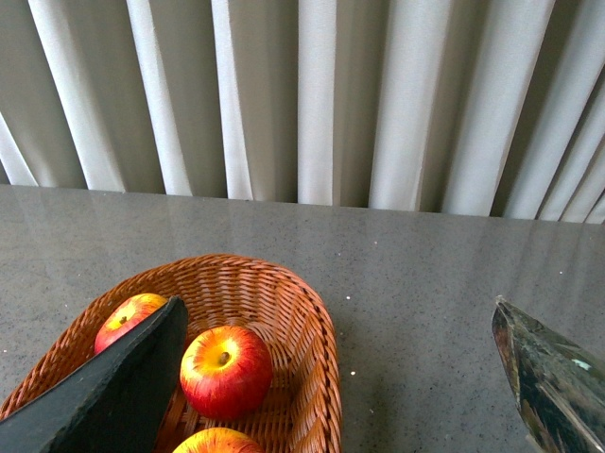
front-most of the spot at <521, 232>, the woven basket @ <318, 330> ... the woven basket @ <318, 330>
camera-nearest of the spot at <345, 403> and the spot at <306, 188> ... the spot at <345, 403>
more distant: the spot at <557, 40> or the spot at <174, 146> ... the spot at <174, 146>
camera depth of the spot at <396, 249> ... 22.0 inches
